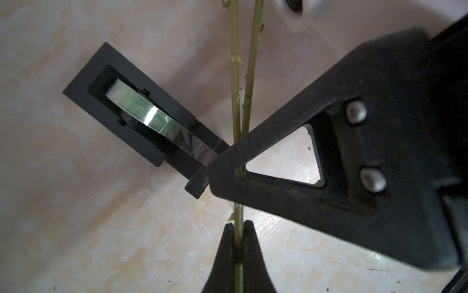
**Measure how far the tape at x=137, y=106 is from the gripper's fingertips. Measure in cm. Roughly is fine. Write numbers in words.**
nine centimetres

